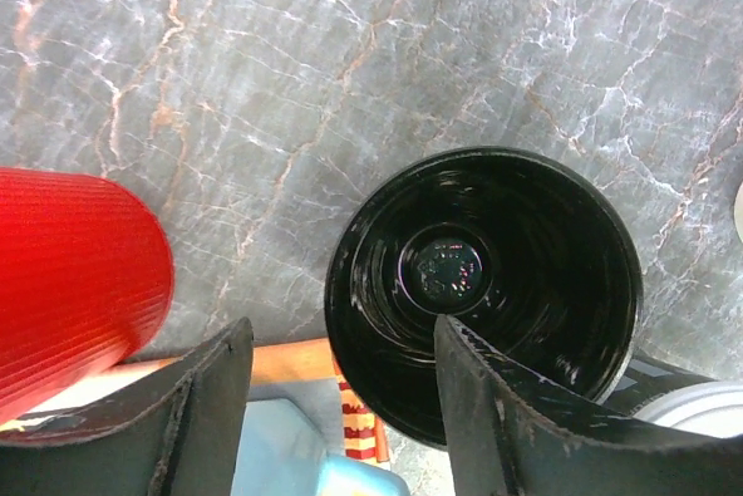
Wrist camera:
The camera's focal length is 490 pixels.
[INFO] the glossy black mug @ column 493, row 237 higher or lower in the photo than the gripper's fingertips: higher
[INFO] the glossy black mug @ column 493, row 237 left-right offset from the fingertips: right: 64 millimetres
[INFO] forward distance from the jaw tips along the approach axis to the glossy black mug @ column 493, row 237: 63 millimetres
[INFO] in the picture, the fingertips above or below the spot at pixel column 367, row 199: below
